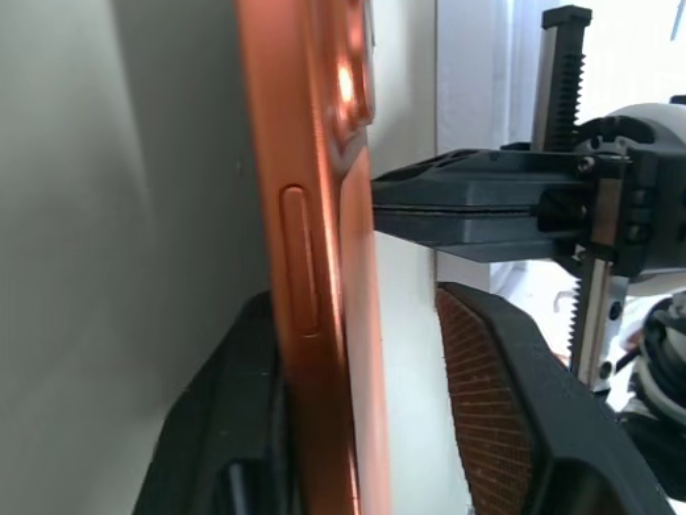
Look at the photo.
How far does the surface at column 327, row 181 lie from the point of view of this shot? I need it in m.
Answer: The camera is 0.061 m from the surface at column 327, row 181.
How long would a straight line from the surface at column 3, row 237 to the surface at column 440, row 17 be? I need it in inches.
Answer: Approximately 7.3 in.
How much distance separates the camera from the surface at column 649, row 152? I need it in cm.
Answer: 13.8 cm, roughly.
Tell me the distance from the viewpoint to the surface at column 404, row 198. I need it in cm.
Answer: Depth: 13.3 cm.
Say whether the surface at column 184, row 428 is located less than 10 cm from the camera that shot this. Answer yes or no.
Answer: yes
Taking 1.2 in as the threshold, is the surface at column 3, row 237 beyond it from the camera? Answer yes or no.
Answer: yes
